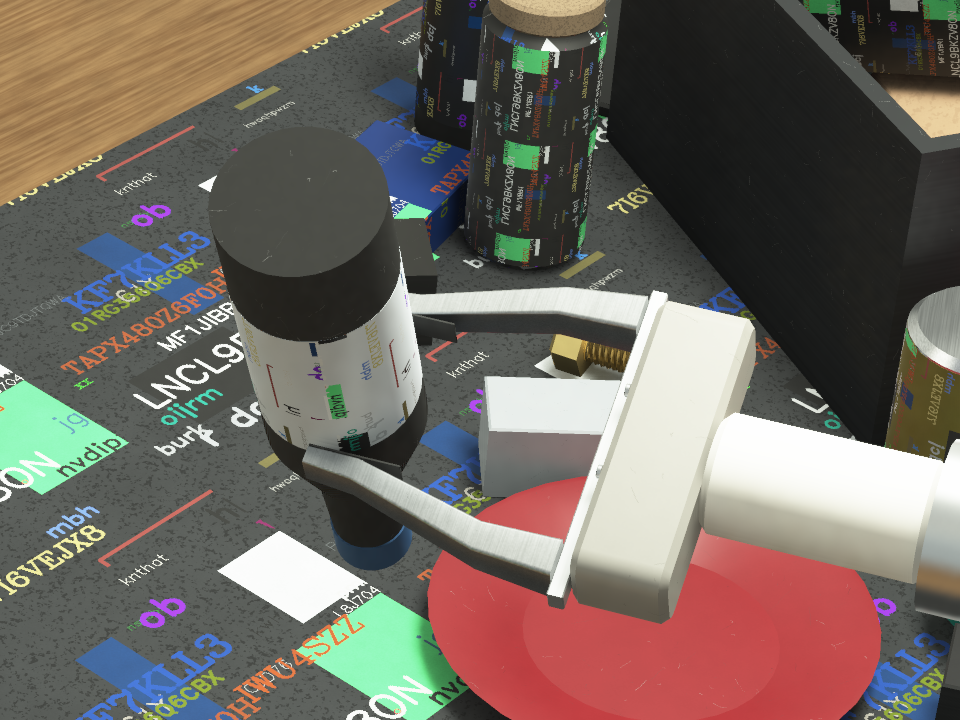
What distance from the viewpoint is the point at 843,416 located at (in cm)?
166.9

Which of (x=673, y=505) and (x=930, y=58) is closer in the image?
(x=673, y=505)

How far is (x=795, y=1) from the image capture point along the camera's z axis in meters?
1.660

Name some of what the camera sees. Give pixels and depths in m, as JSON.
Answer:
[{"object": "bottle", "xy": [323, 314], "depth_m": 1.139}]

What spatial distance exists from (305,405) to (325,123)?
2.254 ft

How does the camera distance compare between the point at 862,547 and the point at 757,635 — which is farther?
the point at 757,635

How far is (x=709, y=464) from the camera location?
1181 mm

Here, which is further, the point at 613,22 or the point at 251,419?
the point at 613,22

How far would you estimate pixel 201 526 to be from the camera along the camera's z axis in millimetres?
1566

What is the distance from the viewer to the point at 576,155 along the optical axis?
1721mm

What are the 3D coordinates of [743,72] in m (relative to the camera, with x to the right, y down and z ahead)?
(0.131, -0.143, 1.704)

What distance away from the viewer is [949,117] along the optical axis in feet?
5.756

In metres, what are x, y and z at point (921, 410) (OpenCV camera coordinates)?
(0.199, 0.023, 1.549)

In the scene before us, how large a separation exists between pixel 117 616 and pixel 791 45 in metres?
0.431

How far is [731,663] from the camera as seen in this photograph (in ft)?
4.951

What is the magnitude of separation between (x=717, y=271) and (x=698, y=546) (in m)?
0.241

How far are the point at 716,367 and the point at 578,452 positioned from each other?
1.269 ft

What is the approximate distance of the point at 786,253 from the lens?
66.73 inches
